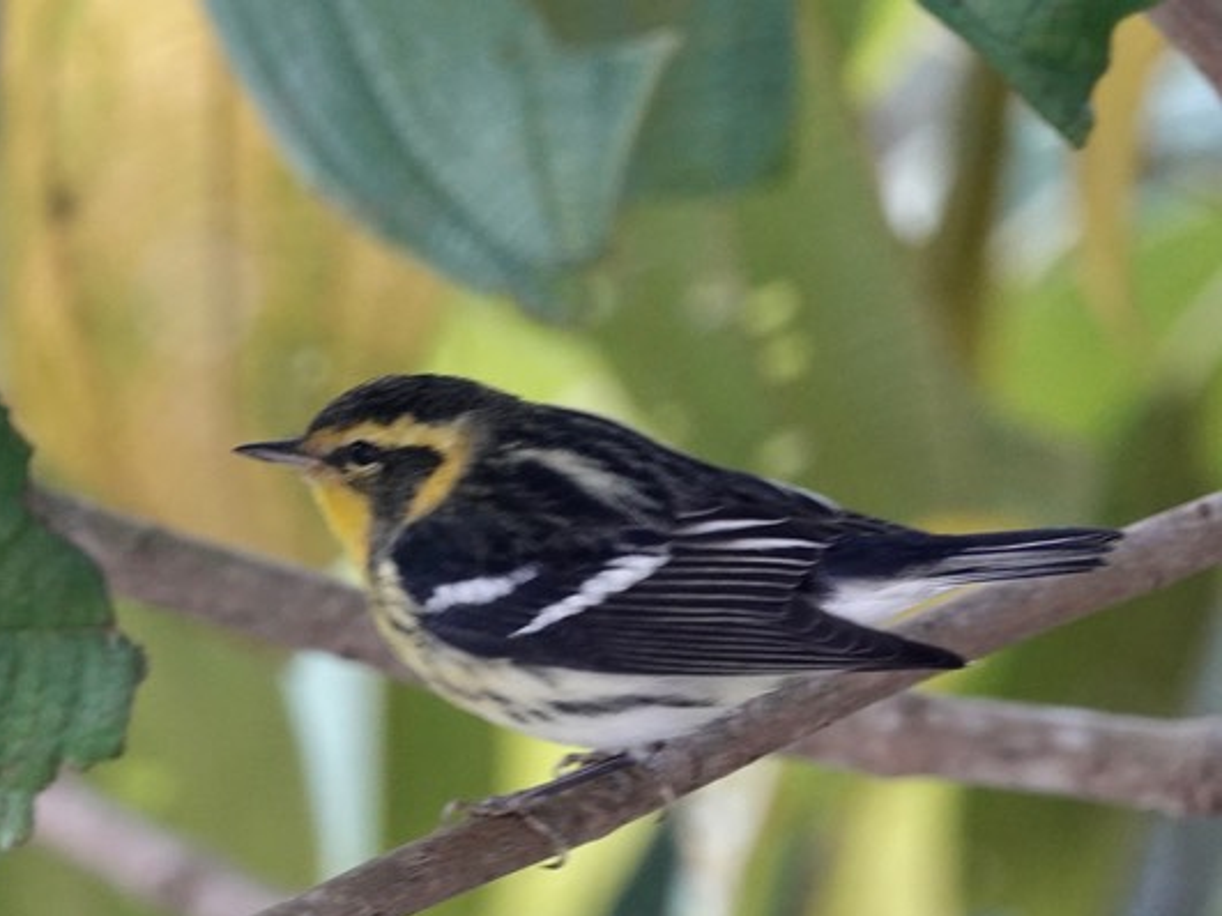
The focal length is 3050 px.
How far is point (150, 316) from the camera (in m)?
0.425
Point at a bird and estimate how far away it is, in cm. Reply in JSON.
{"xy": [615, 562], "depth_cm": 39.6}
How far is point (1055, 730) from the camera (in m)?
0.385
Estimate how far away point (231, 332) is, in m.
0.431
